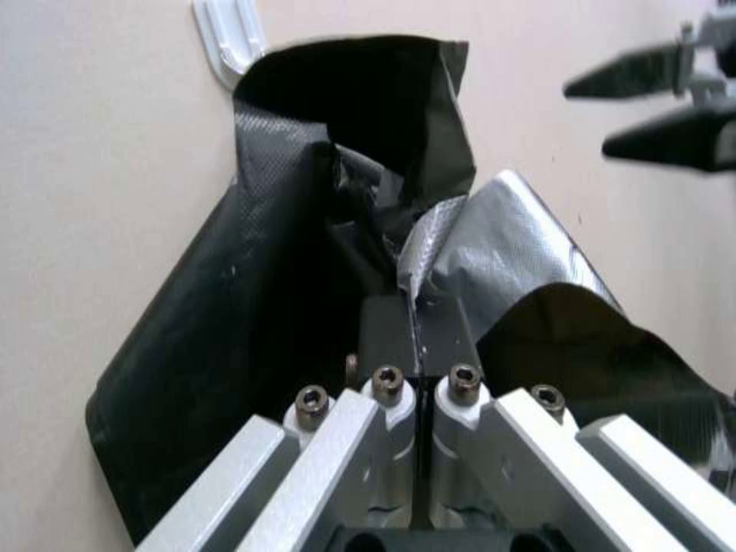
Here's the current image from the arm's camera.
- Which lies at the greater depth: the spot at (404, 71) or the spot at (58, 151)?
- the spot at (58, 151)
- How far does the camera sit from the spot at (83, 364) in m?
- ~0.200 metres
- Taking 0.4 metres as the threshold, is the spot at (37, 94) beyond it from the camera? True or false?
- false
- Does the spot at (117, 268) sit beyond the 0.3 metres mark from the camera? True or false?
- false
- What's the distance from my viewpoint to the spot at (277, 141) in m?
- ~0.155 metres
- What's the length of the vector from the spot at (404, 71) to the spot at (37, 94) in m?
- ~0.196 metres
